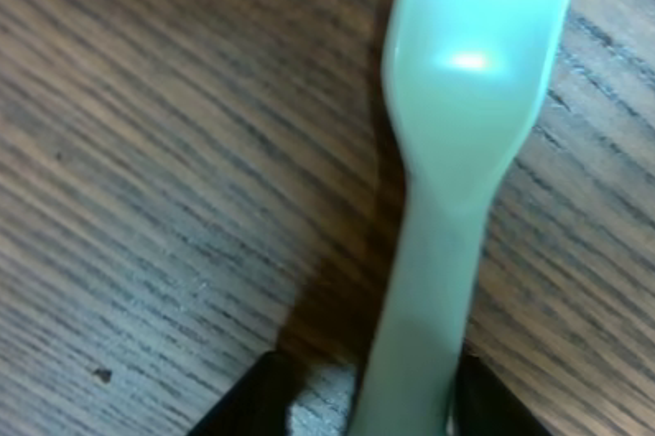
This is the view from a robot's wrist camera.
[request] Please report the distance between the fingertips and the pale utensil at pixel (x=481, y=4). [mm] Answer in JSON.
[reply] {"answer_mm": 65}
